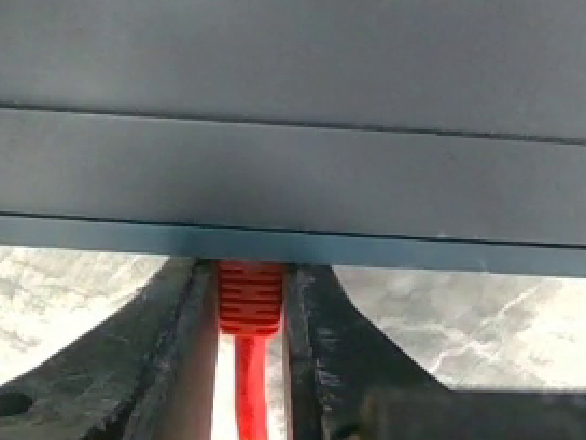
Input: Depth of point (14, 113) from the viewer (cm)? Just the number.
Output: 10.5
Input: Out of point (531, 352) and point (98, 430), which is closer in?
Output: point (98, 430)
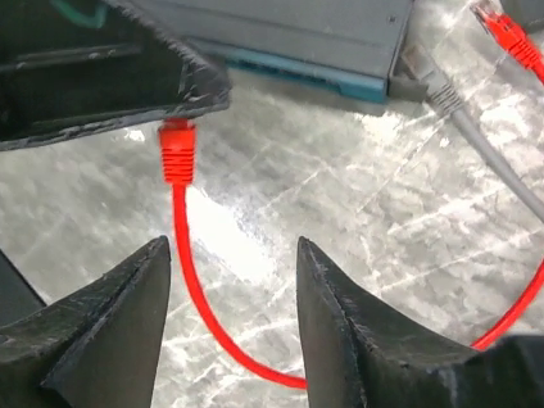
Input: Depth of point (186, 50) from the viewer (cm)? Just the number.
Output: 16.6
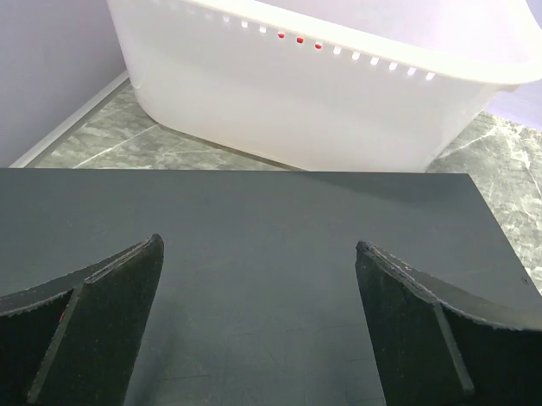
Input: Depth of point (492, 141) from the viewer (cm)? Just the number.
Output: 40.5
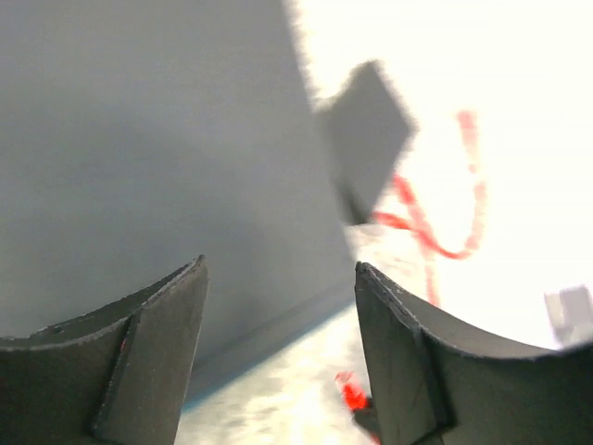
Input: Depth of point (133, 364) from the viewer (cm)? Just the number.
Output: 8.3
